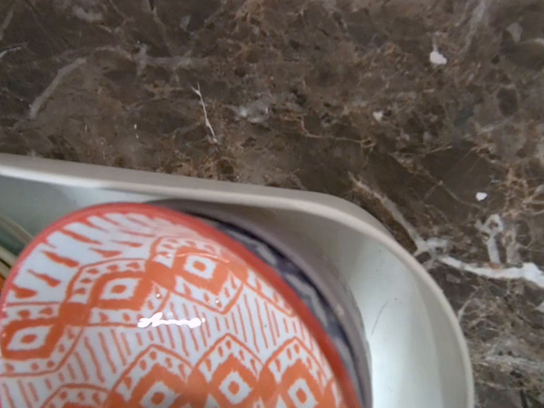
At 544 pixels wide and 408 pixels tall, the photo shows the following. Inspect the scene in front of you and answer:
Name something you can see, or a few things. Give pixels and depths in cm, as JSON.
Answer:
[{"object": "red-patterned bowl", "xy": [164, 358], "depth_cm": 13.4}]

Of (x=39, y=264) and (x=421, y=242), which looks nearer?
(x=39, y=264)

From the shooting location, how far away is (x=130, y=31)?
7.05 inches

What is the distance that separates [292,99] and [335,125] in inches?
0.86

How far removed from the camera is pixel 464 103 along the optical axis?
5.57 inches

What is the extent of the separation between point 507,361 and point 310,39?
0.162 metres

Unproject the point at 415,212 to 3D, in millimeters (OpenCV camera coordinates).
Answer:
(65, 4, 151)

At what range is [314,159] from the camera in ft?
0.530

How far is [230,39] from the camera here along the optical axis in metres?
0.166

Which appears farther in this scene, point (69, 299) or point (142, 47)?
point (142, 47)

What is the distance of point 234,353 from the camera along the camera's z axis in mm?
142

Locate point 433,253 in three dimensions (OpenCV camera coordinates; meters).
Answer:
(0.073, 0.021, 0.151)

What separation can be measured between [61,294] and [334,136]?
0.114 metres

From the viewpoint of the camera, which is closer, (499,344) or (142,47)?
(499,344)

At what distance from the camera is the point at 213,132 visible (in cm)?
17.3

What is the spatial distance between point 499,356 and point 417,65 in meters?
0.127

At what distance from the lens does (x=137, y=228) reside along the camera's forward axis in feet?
0.333

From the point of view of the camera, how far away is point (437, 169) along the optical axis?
147mm
